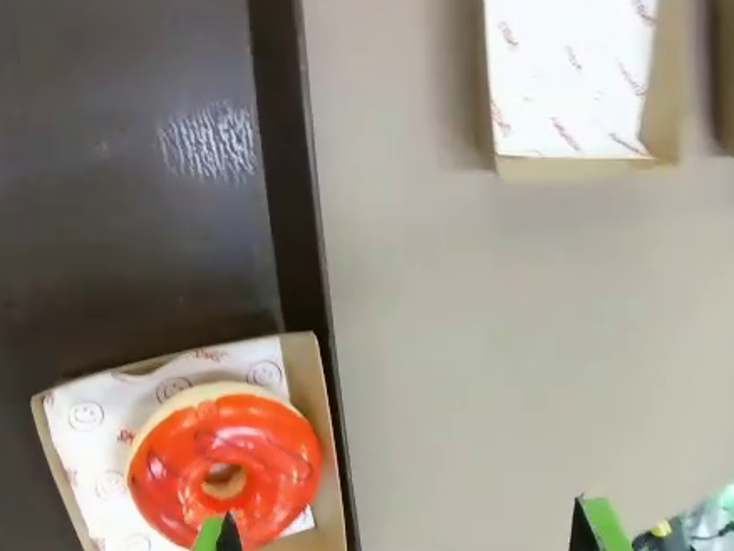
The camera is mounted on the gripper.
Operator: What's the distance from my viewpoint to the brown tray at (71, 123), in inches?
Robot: The camera is 9.4 inches from the brown tray at (71, 123).
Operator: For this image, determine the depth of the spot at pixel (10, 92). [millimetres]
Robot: Approximately 225 millimetres.
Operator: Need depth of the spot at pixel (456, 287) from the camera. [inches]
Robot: Its depth is about 12.8 inches.
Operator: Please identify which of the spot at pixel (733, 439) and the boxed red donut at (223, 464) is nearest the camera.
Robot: The boxed red donut at (223, 464), I think.
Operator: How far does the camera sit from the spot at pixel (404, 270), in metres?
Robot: Roughly 0.314 metres.
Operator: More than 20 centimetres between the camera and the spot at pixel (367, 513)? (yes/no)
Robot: Yes.
